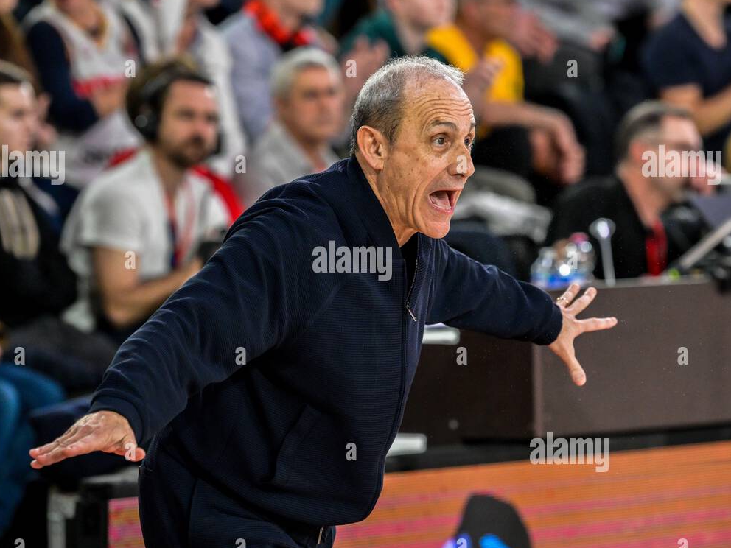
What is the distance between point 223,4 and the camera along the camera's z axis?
13420mm

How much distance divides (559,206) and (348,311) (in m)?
4.53

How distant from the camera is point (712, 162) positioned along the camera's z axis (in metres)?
12.0

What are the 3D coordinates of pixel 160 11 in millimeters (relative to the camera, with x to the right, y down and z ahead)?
(-821, -1051, 12153)

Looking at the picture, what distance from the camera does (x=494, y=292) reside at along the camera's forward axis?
6028 millimetres

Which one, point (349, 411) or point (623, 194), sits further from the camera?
point (623, 194)

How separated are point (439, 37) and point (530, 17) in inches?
50.7

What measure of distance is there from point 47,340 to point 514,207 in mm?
2231

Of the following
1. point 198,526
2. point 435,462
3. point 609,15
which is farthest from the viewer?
point 609,15

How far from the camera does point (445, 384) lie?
8358 mm

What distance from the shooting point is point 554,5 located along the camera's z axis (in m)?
15.1

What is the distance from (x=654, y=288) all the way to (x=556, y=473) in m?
0.57

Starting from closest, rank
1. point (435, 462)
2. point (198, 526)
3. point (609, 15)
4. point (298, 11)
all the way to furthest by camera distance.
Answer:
point (198, 526) → point (435, 462) → point (298, 11) → point (609, 15)

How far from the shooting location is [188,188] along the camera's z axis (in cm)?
1070

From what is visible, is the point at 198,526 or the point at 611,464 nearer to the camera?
the point at 198,526

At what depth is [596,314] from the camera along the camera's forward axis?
7.92 meters

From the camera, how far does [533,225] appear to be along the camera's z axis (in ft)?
36.5

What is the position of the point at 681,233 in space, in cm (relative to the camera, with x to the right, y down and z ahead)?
(99, -13, 954)

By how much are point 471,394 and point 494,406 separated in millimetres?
84

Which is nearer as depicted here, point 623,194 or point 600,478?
point 600,478

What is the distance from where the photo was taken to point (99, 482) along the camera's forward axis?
7.71 metres

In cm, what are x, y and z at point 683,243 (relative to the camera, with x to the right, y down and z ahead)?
(99, -10, 951)

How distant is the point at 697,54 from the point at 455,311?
27.9ft
